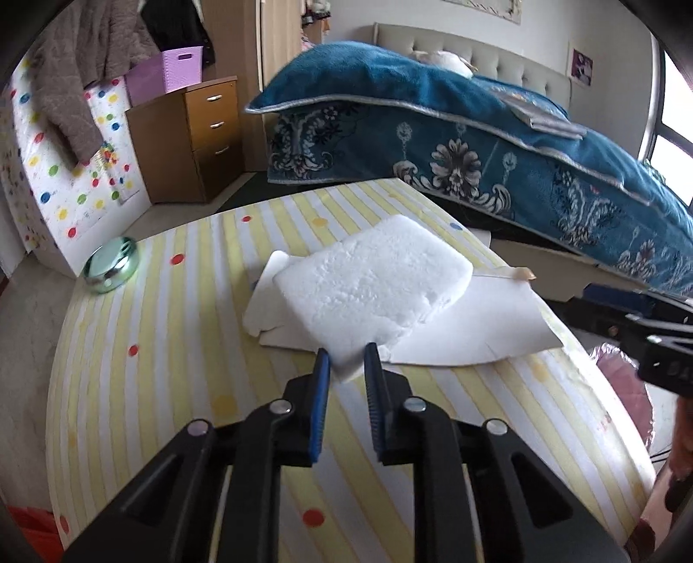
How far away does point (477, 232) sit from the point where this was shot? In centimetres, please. 47.8 centimetres
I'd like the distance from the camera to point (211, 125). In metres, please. 0.936 metres
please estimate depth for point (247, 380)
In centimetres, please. 13.7 centimetres
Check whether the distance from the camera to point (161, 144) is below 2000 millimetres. yes
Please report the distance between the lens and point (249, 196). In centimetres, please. 113.8 centimetres
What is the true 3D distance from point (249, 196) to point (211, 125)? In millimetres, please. 411 millimetres
